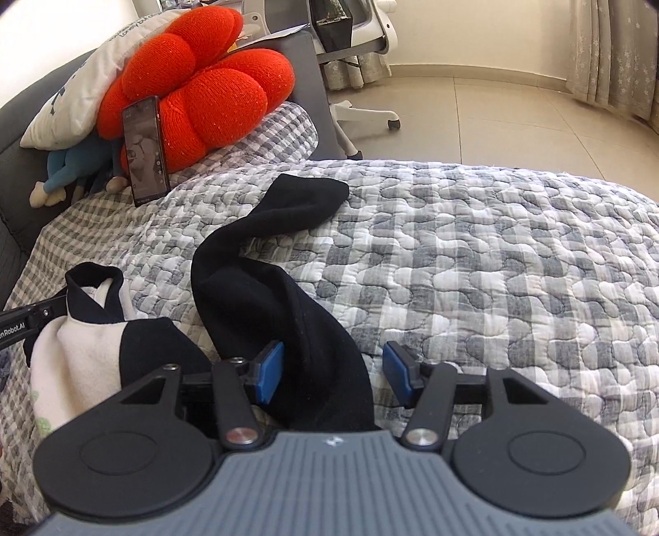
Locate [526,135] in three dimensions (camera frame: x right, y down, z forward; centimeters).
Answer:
(82.7, -58.5, 101.6)

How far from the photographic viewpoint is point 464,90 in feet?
4.560

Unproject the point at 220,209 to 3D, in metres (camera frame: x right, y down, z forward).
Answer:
(-0.117, -0.067, 0.302)

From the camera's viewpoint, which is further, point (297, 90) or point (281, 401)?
point (297, 90)

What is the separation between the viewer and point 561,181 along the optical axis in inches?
8.73

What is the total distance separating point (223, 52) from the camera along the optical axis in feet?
1.512

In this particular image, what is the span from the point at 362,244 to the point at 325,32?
82.3 centimetres

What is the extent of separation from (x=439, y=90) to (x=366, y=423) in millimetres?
1813

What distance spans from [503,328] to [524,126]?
1.386 meters

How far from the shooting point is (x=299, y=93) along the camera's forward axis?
60.6cm

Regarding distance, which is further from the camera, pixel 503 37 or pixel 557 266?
pixel 503 37

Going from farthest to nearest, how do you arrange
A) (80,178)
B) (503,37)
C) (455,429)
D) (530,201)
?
(503,37), (80,178), (530,201), (455,429)

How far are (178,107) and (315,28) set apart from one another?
1.896 ft

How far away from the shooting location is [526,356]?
138 millimetres

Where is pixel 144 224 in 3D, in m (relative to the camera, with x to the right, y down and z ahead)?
(-0.252, -0.066, 0.352)

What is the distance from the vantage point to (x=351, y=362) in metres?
0.135

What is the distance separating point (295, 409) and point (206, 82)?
1.480ft

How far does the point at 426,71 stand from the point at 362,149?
107.8 cm

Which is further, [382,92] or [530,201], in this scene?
[382,92]

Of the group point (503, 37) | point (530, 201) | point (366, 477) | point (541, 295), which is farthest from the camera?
point (503, 37)

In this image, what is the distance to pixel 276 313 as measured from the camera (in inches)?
5.95

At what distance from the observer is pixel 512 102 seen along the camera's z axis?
48.80 inches

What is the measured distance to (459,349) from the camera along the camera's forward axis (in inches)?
6.03
